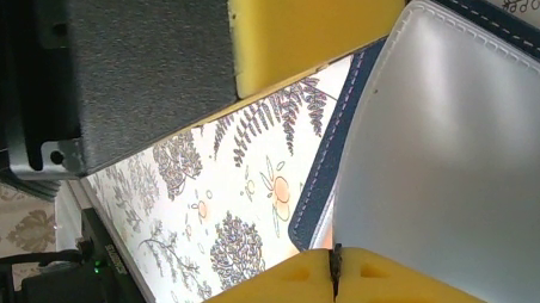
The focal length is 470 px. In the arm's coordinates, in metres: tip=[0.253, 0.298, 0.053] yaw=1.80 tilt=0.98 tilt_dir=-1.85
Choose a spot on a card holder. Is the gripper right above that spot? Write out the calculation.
Card holder: at (504, 144)
Spot straight below the gripper: (452, 234)
Gap right in the picture ≈ 0.015 m
Gap up in the picture ≈ 0.024 m
Picture right, in the arm's axes = (cos(yaw), sin(yaw)) = (cos(1.80), sin(1.80)) = (-0.227, 0.974)
Picture up, in the arm's axes = (-sin(yaw), cos(yaw)) = (-0.974, -0.227)
Move = gap right · picture right + gap up · picture up = 0.015 · (-0.227, 0.974) + 0.024 · (-0.974, -0.227) = (-0.027, 0.009) m
New position = tip + move = (0.253, 0.298) + (-0.027, 0.009) = (0.226, 0.307) m
Distance to move = √((-0.027)² + 0.009²) = 0.028 m
Lined up (within 0.02 m)? 0.028 ≥ 0.02, so no
